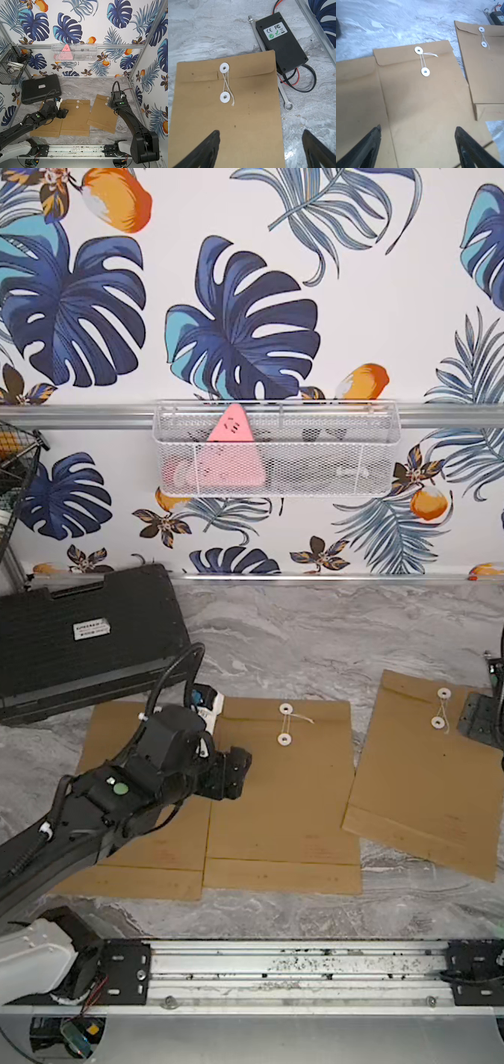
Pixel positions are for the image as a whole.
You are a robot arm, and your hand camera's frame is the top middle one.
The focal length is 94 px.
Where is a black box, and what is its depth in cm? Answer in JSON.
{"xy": [281, 43], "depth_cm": 22.6}
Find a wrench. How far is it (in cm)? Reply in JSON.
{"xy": [287, 106], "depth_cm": 21.9}
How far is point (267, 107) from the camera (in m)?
0.218
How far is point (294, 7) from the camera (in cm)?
28.2
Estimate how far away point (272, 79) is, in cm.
23.1
